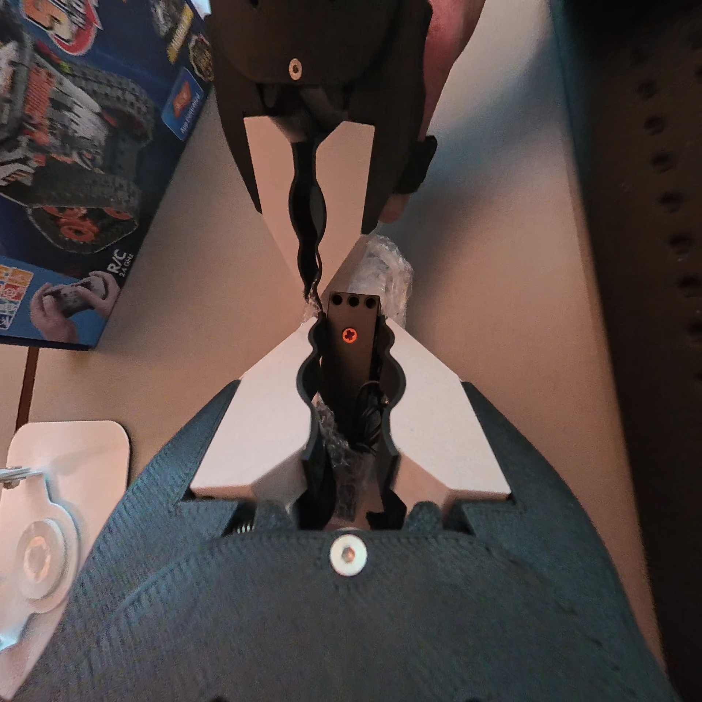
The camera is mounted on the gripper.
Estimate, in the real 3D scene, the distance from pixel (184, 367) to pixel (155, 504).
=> 216 mm.
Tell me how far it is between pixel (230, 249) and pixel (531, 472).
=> 264 mm.
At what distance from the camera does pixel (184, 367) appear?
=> 250 mm.
